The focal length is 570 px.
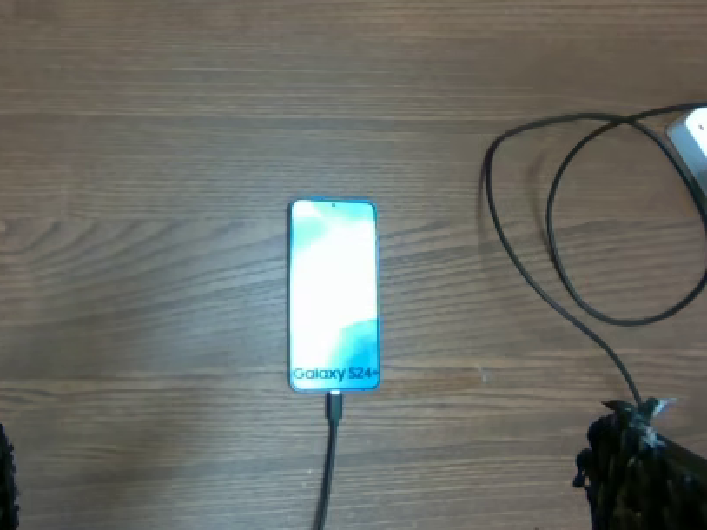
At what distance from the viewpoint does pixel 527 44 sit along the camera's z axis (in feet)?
1.883

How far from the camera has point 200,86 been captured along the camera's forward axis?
1.551 ft

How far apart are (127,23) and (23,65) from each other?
94mm

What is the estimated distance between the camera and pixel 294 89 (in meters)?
0.497

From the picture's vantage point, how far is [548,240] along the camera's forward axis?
21.52 inches

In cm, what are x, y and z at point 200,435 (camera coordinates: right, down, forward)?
(-12.0, 13.3, 43.2)

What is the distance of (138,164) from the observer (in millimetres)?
448

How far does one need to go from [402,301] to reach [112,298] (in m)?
0.241

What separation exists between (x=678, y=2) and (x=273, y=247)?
20.30 inches

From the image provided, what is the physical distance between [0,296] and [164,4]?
0.283m

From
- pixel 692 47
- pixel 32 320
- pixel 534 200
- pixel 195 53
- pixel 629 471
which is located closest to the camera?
pixel 629 471

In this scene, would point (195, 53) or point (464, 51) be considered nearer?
point (195, 53)

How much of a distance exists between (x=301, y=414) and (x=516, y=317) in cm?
21.2

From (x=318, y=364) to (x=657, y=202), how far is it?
376 millimetres

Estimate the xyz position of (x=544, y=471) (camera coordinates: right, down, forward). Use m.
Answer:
(0.162, 0.178, 0.512)

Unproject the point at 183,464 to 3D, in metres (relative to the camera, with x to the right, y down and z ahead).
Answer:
(-0.132, 0.154, 0.425)

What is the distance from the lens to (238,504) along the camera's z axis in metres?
0.434

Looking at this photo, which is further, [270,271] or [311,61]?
[311,61]

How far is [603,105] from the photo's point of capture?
58.8cm

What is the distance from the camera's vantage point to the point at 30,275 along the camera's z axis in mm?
411

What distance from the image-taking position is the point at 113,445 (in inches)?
16.24

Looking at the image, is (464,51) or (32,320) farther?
(464,51)

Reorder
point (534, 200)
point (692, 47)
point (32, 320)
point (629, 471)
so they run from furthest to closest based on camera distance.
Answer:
point (692, 47), point (534, 200), point (32, 320), point (629, 471)
